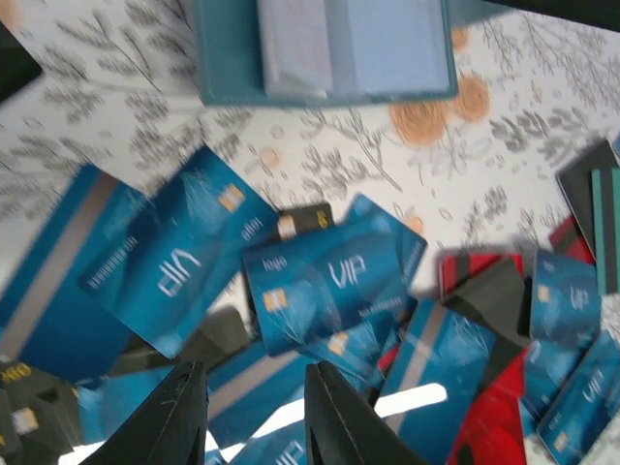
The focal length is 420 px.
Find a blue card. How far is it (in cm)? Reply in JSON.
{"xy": [566, 307], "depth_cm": 25.7}
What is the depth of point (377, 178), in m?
0.23
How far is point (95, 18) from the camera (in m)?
0.18
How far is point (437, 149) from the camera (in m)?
0.24
